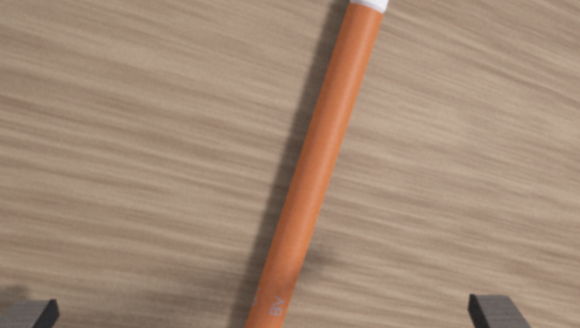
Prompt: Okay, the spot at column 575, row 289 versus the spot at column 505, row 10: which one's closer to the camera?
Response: The spot at column 505, row 10 is in front.

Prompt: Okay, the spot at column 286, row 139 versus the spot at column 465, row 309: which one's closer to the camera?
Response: The spot at column 286, row 139 is in front.

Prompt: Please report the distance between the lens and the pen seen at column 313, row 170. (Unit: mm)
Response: It's about 133 mm away.

